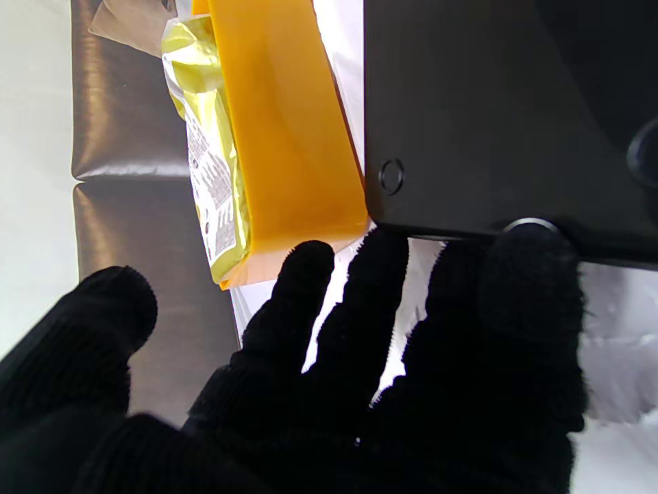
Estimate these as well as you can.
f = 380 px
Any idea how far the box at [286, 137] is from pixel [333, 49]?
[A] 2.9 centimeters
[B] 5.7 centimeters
[B] 5.7 centimeters
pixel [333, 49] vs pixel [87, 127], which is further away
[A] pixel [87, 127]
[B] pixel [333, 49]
[A] pixel [87, 127]
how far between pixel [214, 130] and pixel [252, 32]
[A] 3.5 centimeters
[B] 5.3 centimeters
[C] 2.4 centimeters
[B] 5.3 centimeters
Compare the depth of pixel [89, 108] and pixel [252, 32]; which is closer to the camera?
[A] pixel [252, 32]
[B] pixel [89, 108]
[A] pixel [252, 32]
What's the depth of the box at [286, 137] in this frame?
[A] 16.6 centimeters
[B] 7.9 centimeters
[A] 16.6 centimeters
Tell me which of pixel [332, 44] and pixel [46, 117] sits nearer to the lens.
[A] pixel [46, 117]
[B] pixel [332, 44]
[B] pixel [332, 44]
